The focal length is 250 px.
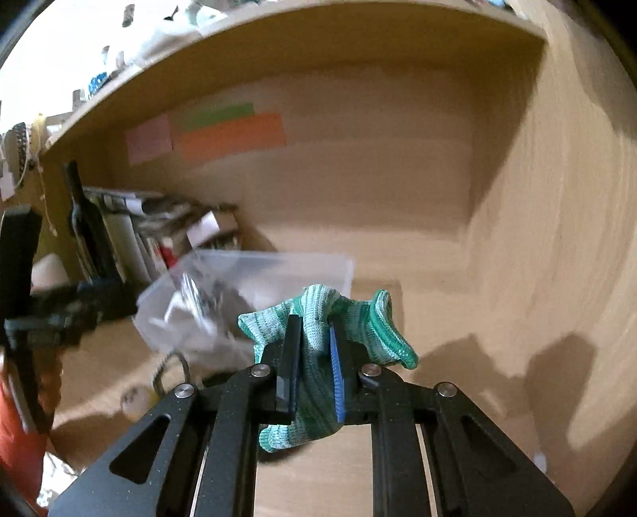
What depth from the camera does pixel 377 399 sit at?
0.213 feet

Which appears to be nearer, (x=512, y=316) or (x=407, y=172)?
(x=512, y=316)

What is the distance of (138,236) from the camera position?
33.2cm

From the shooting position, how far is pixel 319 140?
1.087 ft

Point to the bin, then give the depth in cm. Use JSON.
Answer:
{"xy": [279, 266], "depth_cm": 31.5}

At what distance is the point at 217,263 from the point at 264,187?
0.145 m

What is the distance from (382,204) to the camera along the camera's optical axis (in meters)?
0.366

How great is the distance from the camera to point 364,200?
1.209 ft

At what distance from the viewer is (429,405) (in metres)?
0.063

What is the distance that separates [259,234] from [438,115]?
0.358m

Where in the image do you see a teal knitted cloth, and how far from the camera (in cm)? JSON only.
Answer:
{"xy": [359, 319], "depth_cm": 12.7}

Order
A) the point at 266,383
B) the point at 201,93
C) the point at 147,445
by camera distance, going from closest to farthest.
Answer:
the point at 147,445, the point at 266,383, the point at 201,93

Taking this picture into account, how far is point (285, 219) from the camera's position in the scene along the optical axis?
40.6 cm

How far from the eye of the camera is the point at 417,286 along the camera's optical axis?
0.336 m

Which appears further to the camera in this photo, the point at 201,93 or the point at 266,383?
the point at 201,93

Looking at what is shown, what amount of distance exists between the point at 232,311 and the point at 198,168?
0.922ft

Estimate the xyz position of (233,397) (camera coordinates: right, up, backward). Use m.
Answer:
(-0.024, -0.039, -0.063)

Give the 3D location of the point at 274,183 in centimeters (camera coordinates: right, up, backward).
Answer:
(-6.4, 13.4, -37.7)

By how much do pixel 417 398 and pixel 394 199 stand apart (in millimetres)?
339
